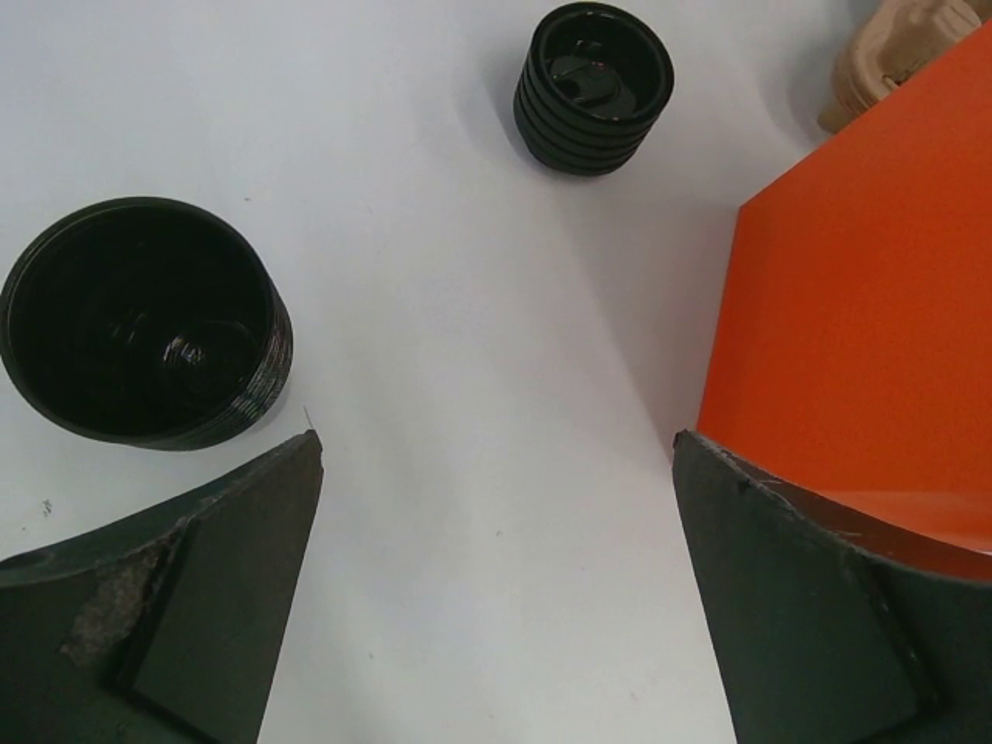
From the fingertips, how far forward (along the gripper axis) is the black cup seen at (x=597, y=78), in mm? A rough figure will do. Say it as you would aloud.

Three hundred three millimetres

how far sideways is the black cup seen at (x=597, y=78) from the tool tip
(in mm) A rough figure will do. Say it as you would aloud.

Right sixty-three millimetres

